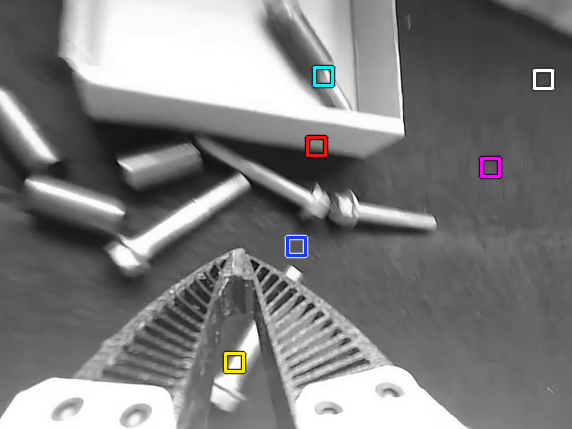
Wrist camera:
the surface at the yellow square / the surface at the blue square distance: 66 mm.
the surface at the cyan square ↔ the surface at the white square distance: 215 mm.
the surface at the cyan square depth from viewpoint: 231 mm.
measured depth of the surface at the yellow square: 178 mm.
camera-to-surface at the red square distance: 220 mm.
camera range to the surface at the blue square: 213 mm.
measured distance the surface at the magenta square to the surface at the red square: 140 mm.
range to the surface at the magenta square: 282 mm.
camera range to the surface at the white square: 329 mm.
